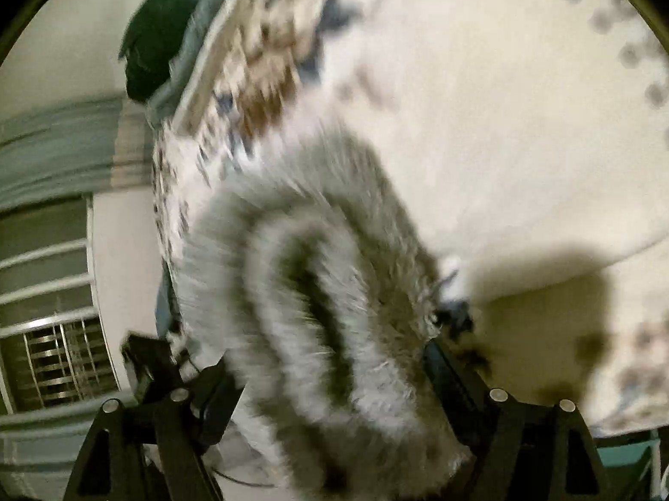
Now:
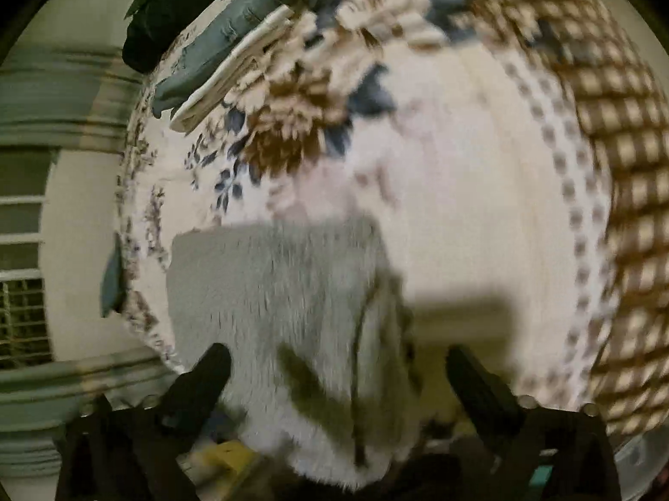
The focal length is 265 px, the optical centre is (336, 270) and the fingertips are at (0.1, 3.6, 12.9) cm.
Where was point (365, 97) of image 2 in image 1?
[330, 14]
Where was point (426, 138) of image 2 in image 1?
[402, 19]
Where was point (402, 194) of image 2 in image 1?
[396, 85]
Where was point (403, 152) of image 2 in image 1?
[382, 44]
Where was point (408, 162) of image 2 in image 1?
[392, 49]
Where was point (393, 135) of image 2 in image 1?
[366, 33]
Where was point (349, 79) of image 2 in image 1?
[312, 10]
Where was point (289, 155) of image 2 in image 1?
[271, 108]
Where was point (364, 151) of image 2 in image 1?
[340, 63]
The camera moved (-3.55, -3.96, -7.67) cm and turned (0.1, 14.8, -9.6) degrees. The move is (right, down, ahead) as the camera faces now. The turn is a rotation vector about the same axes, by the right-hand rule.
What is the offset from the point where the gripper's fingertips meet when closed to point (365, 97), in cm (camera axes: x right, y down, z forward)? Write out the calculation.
In image 1: (330, 14)
Lens distortion: too large to triangulate
Depth ≈ 21.4 cm
Right of the camera ≈ 2.8 cm
Down from the camera ≈ -16.6 cm
Offset = (right, down, depth) - fingertips = (2.8, -16.6, 21.4) - (0.1, 3.6, 12.9) = (2.7, -20.2, 8.5) cm
Would the fingertips close on that exact spot? no
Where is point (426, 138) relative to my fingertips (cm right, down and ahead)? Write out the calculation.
In image 1: (402, 19)
Lens distortion: too large to triangulate
Depth ≈ 19.0 cm
Right of the camera ≈ 7.4 cm
Down from the camera ≈ -10.9 cm
Offset = (right, down, depth) - fingertips = (7.4, -10.9, 19.0) - (0.1, 3.6, 12.9) = (7.3, -14.5, 6.1) cm
Would the fingertips close on that exact spot? no
